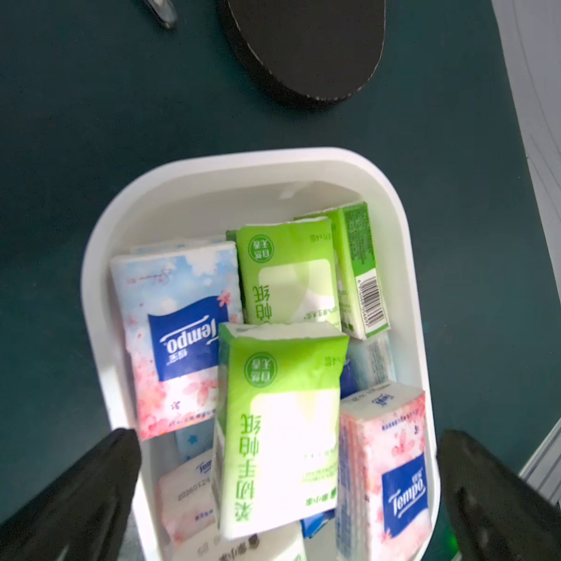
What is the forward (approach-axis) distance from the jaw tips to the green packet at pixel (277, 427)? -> Roughly 0.021 m
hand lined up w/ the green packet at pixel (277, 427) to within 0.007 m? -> No
